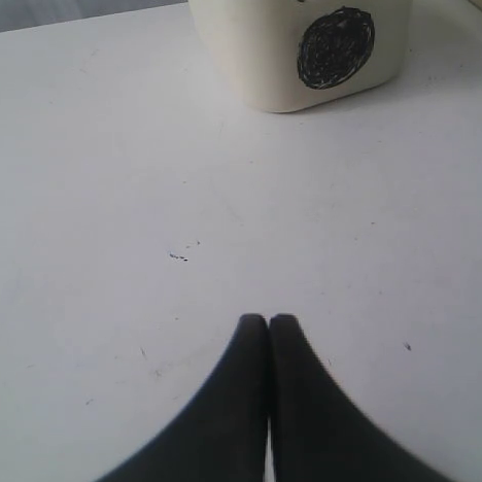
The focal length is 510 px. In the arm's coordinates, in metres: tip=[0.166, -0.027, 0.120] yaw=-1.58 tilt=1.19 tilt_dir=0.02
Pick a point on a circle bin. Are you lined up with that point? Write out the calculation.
Circle bin: at (304, 48)
Where the gripper would land if lowered straight down: below the image
Error right in the image ≈ 0.026 m
Error up in the image ≈ 0.291 m
Image right, in the arm's axes = (cos(yaw), sin(yaw)) = (cos(-1.58), sin(-1.58)) = (-0.009, -1.000)
Image up, in the arm's axes = (-sin(yaw), cos(yaw)) = (1.000, -0.009)
Move = error right * image right + error up * image up = 0.026 * (-0.009, -1.000) + 0.291 * (1.000, -0.009) = (0.291, -0.029) m
Goal = tip + move = (0.166, -0.027) + (0.291, -0.029) = (0.457, -0.056) m
Distance to move = sqrt(0.291^2 + (-0.029)^2) = 0.292 m
Lined up (within 0.02 m)? 0.292 >= 0.02, so no
